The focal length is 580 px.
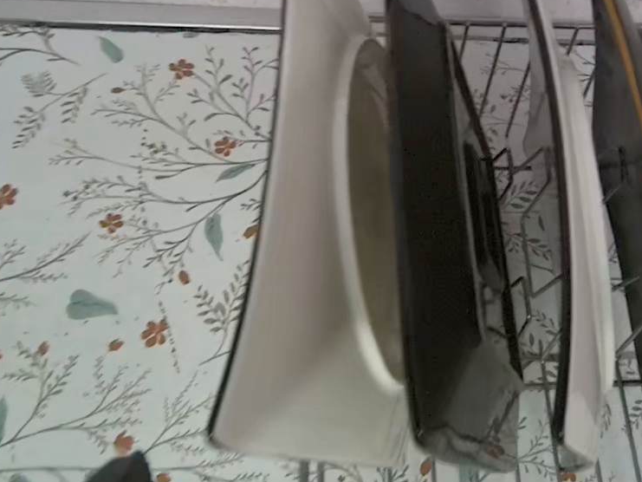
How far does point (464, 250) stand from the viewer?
216 mm

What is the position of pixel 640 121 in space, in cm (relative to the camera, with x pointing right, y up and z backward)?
(13.1, 4.5, -21.5)

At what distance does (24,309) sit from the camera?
1.371ft

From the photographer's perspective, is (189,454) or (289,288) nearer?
(289,288)

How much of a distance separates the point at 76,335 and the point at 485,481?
0.889 ft

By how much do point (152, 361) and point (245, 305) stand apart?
0.24 m

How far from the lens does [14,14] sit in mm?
498

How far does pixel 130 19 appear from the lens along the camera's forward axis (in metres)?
0.50

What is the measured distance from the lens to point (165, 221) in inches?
17.16

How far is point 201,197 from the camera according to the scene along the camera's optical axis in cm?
44.2

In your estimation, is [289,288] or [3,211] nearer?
[289,288]

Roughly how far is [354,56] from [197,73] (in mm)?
265

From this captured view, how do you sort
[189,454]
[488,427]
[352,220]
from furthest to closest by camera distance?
1. [189,454]
2. [488,427]
3. [352,220]

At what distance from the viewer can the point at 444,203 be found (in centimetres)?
21.4

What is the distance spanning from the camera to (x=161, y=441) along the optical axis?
388 mm

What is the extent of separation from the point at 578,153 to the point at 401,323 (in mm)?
94

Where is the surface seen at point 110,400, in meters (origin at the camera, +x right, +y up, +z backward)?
(-0.122, -0.087, -0.398)

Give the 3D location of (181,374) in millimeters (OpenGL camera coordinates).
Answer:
(-82, -76, -401)

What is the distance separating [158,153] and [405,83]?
11.09 inches

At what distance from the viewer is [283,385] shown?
0.636 feet

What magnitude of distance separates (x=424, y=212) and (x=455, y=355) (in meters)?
0.05

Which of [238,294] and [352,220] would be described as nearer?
[352,220]

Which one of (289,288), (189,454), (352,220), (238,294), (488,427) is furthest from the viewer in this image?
(238,294)
